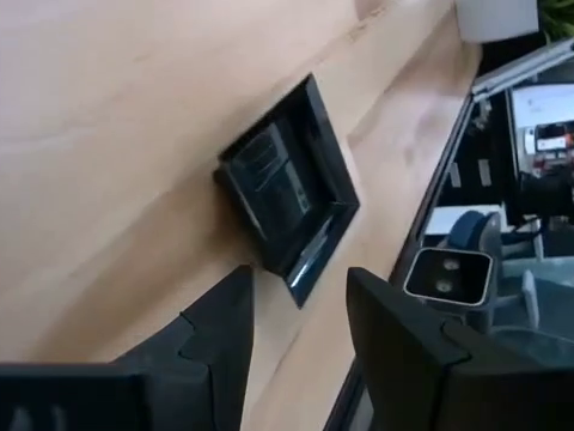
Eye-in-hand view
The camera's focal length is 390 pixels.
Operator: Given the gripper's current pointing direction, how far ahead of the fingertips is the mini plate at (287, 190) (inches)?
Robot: 1.8in
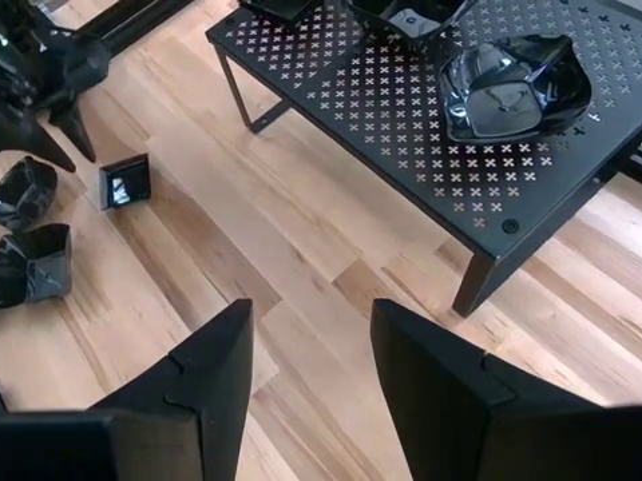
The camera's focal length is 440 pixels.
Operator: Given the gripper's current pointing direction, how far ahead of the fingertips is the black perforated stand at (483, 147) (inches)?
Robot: 7.9in
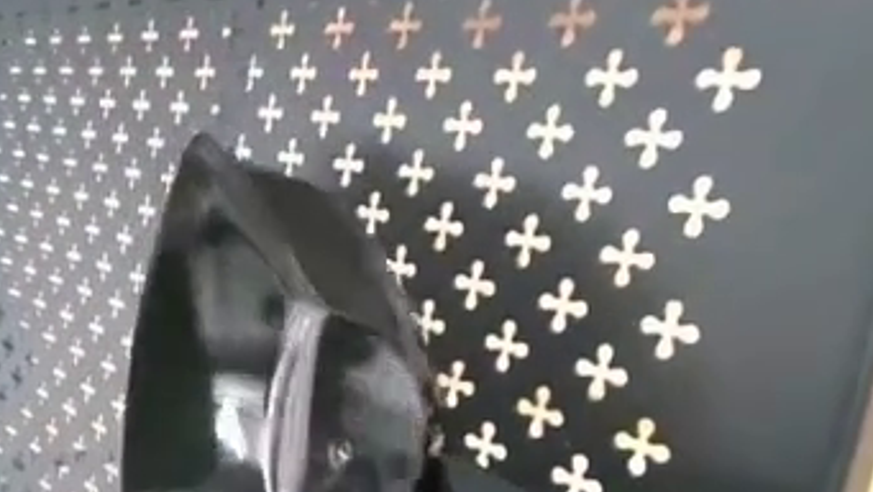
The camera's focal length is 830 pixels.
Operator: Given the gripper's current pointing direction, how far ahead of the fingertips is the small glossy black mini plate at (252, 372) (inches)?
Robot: 0.9in
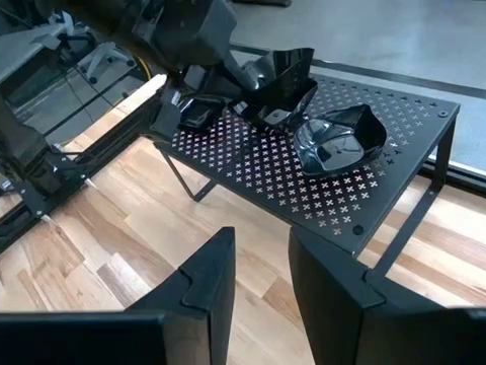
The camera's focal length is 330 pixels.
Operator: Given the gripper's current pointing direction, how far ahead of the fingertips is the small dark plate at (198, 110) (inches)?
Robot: 14.3in
